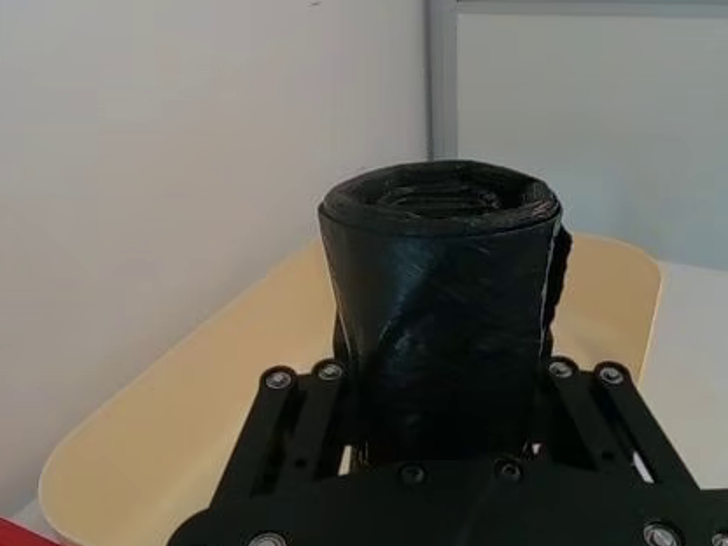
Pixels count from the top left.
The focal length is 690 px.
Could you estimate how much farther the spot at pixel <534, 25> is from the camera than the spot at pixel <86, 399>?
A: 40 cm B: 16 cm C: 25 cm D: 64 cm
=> C
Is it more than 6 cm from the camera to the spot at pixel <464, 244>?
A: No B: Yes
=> B
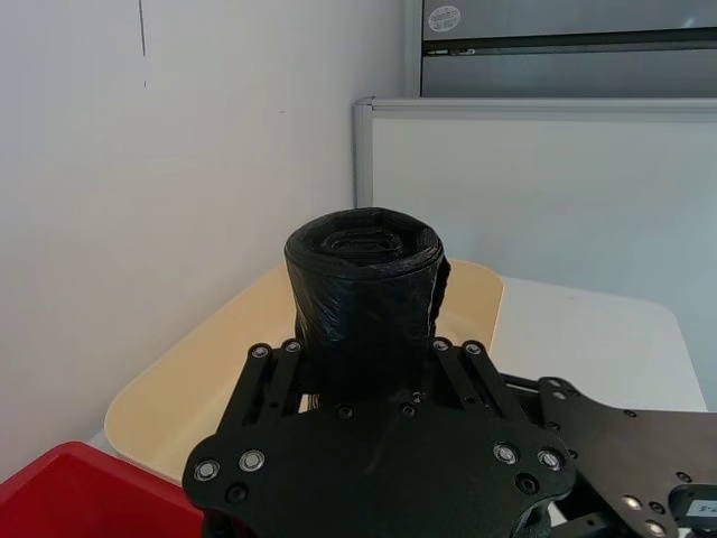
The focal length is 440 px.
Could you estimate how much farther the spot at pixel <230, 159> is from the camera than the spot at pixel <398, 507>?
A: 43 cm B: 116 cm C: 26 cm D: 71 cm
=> A
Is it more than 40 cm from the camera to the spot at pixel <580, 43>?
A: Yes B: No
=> A
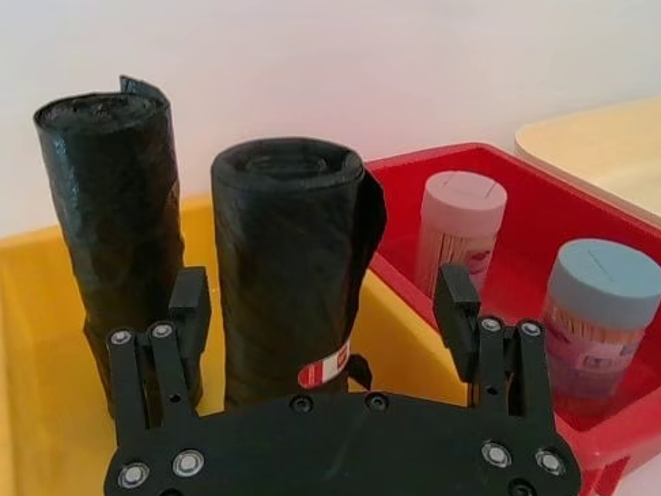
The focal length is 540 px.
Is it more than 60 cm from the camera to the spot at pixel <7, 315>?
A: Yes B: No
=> B
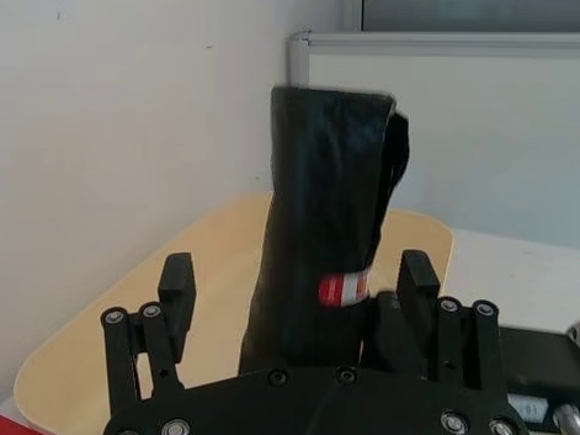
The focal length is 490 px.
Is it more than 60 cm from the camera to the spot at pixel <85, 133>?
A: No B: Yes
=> A
